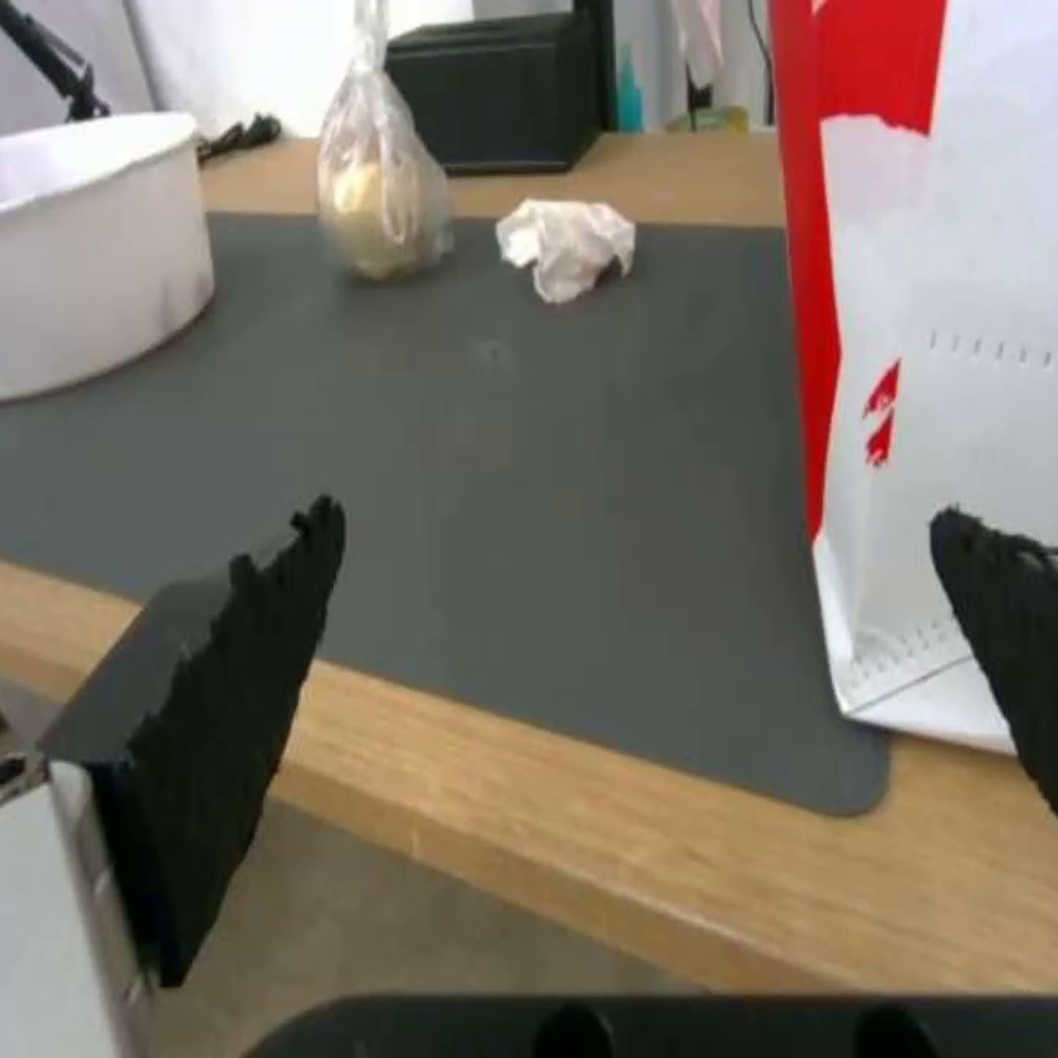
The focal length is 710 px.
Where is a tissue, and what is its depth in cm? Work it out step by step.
Location: (566, 247)
Endpoints: (500, 250), (634, 255)
Apparent size = √((634 − 500)² + (255 − 250)²) = 134 px
Real size ≈ 9.2 cm
Depth = focal length × real size ÷ apparent size = 710 × 9.2 ÷ 134 = 48.7 cm
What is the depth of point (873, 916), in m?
0.19
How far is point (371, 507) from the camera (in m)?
0.34
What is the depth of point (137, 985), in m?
0.07
